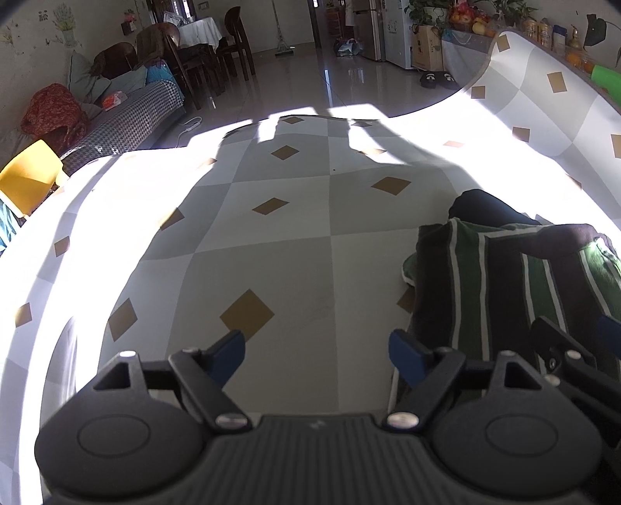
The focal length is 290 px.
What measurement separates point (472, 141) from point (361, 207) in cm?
36.2

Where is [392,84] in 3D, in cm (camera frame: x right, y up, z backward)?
(53.3, 128.8, -168.1)

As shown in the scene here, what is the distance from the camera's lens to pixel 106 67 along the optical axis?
129.7 cm

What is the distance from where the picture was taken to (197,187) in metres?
0.476

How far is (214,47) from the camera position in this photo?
182.1 cm

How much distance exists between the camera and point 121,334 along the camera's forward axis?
10.85 inches

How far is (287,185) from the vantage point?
45.4 centimetres

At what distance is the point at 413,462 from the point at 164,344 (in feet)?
0.925

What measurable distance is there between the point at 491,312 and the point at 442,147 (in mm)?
416

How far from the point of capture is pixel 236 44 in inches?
82.96

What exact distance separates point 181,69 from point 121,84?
0.459 meters

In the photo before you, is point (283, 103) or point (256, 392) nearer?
point (256, 392)

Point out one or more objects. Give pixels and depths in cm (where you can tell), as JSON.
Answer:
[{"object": "sofa", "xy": [128, 113], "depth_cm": 109.5}, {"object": "yellow chair", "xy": [27, 175]}, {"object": "checked tablecloth", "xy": [294, 241], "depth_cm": 32.5}, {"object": "folded garment", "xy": [500, 287], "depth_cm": 20.2}]

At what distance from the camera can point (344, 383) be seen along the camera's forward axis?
0.217m

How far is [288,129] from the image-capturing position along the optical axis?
2.011 feet

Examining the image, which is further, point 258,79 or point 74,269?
point 258,79

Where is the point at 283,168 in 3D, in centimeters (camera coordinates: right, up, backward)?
(-5.9, 17.6, -49.2)

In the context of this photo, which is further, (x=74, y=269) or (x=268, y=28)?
(x=268, y=28)
